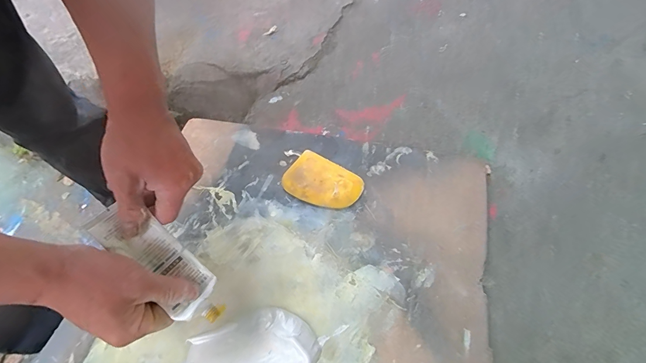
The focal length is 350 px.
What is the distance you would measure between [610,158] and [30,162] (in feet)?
4.303

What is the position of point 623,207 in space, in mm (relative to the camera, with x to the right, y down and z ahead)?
(364, 32, 422)

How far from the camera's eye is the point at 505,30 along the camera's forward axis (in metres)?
0.622

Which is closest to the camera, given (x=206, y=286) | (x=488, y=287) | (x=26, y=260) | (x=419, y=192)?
(x=26, y=260)

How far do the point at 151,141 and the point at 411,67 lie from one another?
0.440m

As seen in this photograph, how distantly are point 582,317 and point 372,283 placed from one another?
0.218 m

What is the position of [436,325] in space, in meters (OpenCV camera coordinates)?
(0.117, 0.147, 0.357)

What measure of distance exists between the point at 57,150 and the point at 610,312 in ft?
2.691

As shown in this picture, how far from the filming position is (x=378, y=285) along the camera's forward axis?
0.382m

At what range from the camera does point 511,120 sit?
1.669 feet

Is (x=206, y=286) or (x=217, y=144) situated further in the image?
(x=217, y=144)

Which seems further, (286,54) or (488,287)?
(286,54)

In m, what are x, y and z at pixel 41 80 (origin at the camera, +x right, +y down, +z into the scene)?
(-0.404, -0.145, 0.498)

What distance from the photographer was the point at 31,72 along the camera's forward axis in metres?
0.484

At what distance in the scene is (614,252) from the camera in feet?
1.284

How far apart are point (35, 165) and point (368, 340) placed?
107.5cm

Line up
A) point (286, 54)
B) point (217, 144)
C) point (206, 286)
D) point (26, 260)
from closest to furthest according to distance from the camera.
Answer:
point (26, 260), point (206, 286), point (217, 144), point (286, 54)

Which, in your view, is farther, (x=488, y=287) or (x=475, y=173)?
(x=475, y=173)

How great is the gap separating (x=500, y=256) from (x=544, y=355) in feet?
0.339

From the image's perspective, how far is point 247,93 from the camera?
0.637 meters

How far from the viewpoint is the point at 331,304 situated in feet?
1.223

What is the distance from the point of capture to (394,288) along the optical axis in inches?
14.95

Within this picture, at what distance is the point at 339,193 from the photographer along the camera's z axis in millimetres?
443
